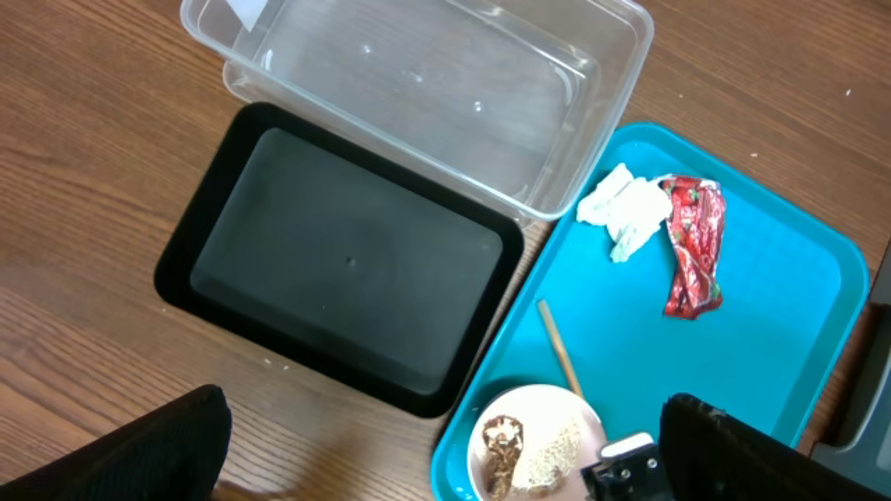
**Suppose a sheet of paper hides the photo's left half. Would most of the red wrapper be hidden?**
no

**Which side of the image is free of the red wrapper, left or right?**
left

